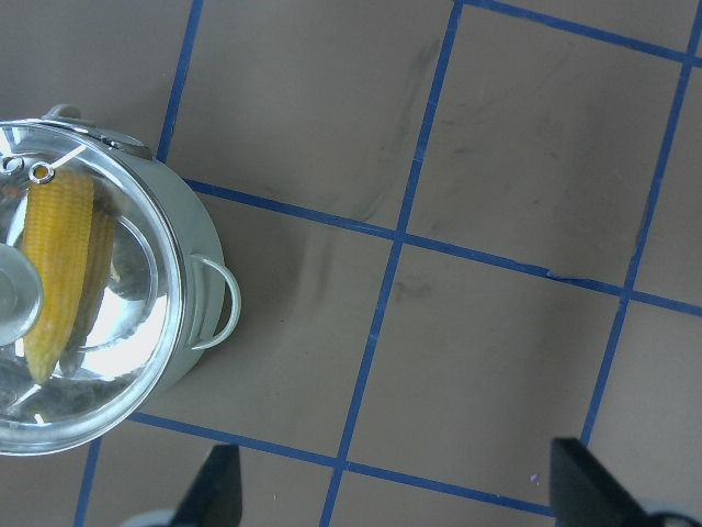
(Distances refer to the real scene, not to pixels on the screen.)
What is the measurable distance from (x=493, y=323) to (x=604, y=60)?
28.1cm

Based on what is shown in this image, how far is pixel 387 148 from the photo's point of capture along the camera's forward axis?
497 mm

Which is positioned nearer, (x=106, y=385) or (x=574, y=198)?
(x=106, y=385)

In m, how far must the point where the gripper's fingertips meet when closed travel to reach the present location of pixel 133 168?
0.298

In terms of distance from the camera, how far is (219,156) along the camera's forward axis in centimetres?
49.4

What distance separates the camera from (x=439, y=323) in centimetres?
51.0

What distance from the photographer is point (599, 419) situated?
0.520 metres

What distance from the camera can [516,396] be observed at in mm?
516

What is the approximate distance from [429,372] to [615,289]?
20.7 cm

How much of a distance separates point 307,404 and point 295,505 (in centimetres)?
10.6

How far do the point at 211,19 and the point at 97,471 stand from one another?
0.462m

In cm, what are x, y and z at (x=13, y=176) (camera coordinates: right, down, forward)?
(-27.1, -6.6, 39.8)

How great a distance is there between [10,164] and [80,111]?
124 millimetres

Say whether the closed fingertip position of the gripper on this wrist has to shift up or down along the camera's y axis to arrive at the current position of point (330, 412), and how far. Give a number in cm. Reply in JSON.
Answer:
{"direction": "down", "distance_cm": 9.4}

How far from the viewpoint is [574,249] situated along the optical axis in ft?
1.667

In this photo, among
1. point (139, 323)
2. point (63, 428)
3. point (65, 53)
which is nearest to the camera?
point (63, 428)

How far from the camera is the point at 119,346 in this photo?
43.5 cm

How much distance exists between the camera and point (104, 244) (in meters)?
0.434

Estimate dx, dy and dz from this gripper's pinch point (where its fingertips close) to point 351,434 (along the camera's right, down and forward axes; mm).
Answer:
(-17, 116, 355)

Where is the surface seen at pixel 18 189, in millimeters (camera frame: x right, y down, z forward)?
(-276, -58, 410)

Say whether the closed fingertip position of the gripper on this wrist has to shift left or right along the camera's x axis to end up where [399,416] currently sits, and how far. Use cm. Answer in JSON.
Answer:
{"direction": "right", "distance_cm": 3.2}

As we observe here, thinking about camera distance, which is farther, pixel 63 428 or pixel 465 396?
pixel 465 396

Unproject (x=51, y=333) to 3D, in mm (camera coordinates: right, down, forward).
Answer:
(-255, 61, 420)

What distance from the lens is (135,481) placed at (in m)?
0.512

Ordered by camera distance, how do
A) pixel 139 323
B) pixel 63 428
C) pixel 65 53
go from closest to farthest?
pixel 63 428 < pixel 139 323 < pixel 65 53

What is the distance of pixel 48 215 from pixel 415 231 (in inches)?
12.56

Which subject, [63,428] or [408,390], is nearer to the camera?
[63,428]
